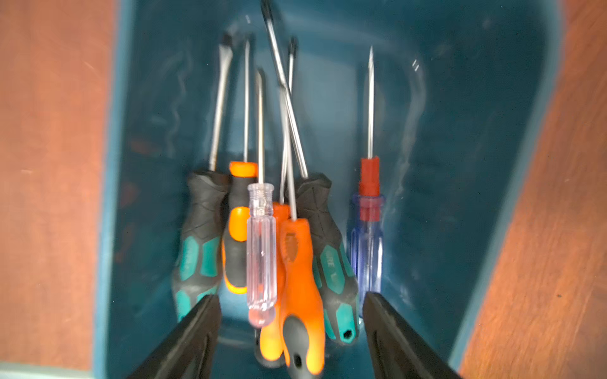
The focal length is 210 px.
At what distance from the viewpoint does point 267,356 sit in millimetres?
129

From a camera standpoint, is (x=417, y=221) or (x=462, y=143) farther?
(x=417, y=221)

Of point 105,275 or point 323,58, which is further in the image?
point 323,58

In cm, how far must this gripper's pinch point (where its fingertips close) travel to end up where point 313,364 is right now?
3.6

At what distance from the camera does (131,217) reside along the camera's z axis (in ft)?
0.319

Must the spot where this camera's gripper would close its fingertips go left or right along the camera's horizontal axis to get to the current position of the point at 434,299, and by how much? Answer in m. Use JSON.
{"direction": "right", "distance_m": 0.072}

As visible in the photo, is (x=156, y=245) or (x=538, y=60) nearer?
(x=538, y=60)

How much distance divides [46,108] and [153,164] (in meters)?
0.109

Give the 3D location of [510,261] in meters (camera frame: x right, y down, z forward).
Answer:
(0.164, 0.052, 0.163)

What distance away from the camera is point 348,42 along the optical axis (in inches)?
5.31

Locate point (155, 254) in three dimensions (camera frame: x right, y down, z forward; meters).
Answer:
(-0.078, 0.035, 0.118)

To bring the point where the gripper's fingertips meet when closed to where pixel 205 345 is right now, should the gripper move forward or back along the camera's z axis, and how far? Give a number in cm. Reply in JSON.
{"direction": "back", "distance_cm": 1.8}

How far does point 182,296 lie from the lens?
126 millimetres

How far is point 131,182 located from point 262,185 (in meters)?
0.061

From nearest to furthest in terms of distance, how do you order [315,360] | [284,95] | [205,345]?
[205,345]
[315,360]
[284,95]

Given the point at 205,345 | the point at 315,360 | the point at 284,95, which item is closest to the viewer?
the point at 205,345

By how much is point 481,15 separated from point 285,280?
6.02 inches

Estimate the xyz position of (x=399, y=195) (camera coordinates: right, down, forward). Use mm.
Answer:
(72, 5, 149)

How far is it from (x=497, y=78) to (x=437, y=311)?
10.7cm

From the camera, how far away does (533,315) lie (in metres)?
0.170

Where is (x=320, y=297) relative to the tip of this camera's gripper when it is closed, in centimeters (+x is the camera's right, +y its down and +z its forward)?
(1.3, 0.6, 2.3)

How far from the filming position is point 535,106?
8.1 centimetres

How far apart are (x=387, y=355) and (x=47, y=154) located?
23.0 cm

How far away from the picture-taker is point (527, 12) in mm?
81

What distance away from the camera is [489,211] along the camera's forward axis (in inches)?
3.59

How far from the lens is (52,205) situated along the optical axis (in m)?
0.150

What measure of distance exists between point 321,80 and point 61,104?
0.172 metres
